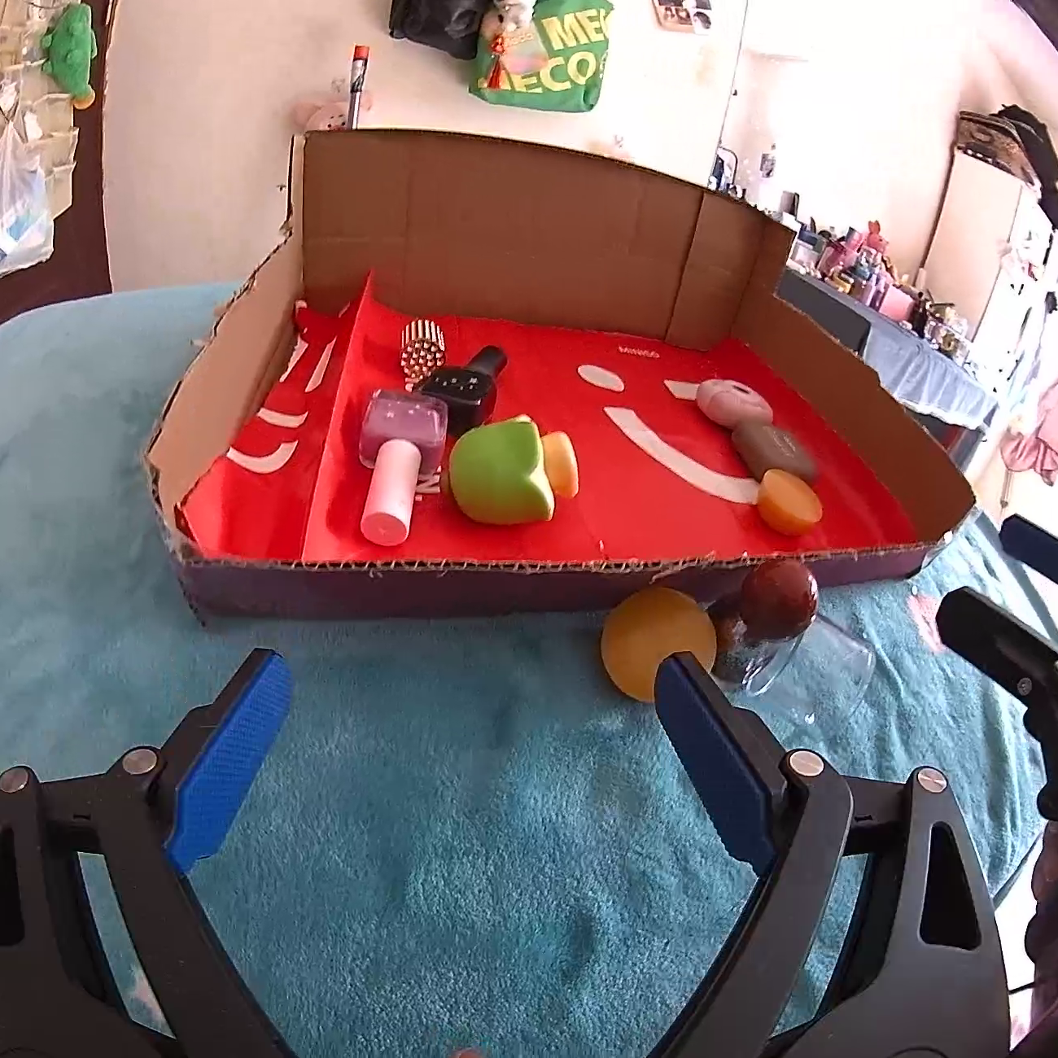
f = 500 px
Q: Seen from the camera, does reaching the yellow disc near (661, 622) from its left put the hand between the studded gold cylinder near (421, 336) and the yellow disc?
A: yes
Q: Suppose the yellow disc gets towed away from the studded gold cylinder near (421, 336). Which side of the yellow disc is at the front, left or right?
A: right
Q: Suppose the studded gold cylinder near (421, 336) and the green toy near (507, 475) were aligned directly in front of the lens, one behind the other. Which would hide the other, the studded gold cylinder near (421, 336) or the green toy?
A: the green toy
